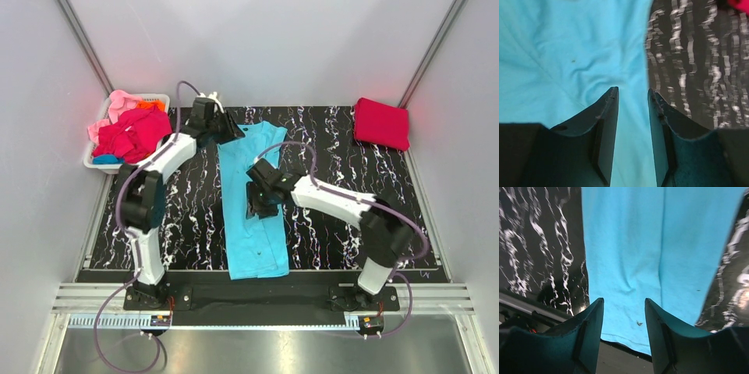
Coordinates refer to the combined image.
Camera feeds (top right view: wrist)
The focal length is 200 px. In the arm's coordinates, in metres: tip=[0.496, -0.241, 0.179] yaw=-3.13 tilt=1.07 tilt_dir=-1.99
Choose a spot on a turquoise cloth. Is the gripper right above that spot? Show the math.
Turquoise cloth: pixel (568, 35)
Spot straight below the gripper: (564, 86)
Error right in the image ≈ 0.001 m
Error up in the image ≈ 0.069 m
Image right, in the arm's axes = (cos(yaw), sin(yaw)) = (cos(-3.13), sin(-3.13)) = (-1.000, -0.012)
Image up, in the arm's axes = (-sin(yaw), cos(yaw)) = (0.012, -1.000)
Move = error right · image right + error up · image up = 0.001 · (-1.000, -0.012) + 0.069 · (0.012, -1.000) = (0.000, -0.069) m
Goal = tip + move = (0.496, -0.241) + (0.000, -0.069) = (0.496, -0.310) m
Distance to move = √(0.000² + (-0.069)²) = 0.069 m
Lined up (within 0.02 m)? 0.069 ≥ 0.02, so no
